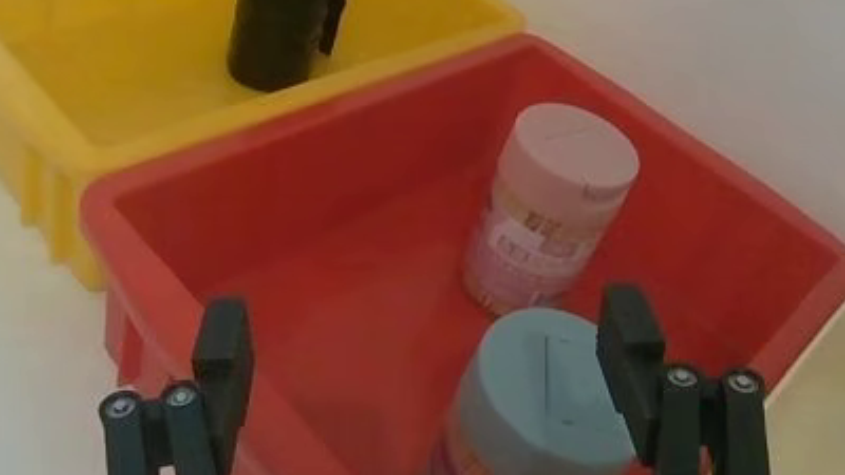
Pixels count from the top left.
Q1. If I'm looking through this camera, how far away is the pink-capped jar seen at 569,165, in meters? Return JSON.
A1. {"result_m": 0.300}

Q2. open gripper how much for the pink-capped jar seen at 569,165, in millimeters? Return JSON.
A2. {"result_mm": 45}

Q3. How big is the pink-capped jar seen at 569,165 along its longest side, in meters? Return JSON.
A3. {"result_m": 0.088}

